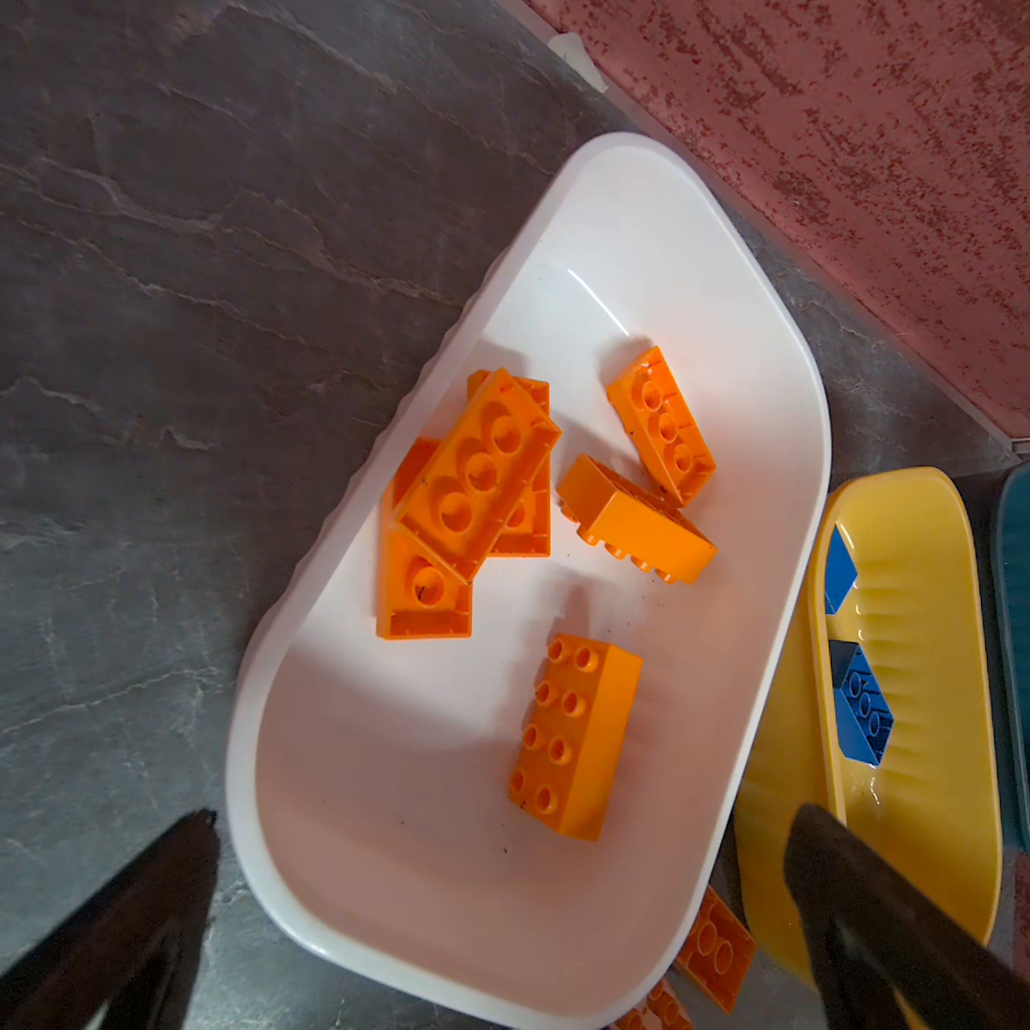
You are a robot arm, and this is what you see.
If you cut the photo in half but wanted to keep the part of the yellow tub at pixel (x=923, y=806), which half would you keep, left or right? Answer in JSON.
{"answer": "right"}
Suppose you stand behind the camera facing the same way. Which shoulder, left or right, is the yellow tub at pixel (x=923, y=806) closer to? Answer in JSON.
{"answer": "right"}
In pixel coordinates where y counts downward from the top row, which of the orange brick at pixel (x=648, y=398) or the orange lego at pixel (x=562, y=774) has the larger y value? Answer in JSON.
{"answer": "the orange lego"}
